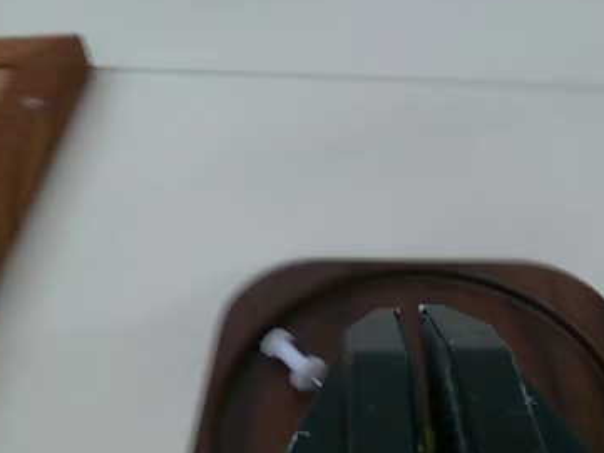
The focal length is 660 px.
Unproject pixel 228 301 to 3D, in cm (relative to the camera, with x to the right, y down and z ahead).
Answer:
(-1.9, 2.0, 17.3)

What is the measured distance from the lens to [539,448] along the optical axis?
2.46 inches

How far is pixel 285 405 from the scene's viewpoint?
0.444 ft

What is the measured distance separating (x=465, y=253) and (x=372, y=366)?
4.40 inches

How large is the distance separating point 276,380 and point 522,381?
0.078 meters

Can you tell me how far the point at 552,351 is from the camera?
13.7cm

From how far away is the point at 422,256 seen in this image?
0.589 feet

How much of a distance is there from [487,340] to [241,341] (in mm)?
80

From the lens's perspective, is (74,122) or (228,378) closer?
(228,378)

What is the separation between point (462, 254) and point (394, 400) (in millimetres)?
116

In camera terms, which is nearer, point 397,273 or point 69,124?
point 397,273

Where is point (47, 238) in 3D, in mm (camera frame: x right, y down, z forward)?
(-73, 4, 195)

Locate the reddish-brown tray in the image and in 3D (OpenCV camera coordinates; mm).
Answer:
(589, 331), at (64, 23, 141)

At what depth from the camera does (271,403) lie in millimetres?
137

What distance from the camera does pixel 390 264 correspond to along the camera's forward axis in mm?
161

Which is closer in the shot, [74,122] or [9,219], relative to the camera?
[9,219]

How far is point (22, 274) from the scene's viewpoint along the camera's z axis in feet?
0.605

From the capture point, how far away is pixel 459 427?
0.066 metres
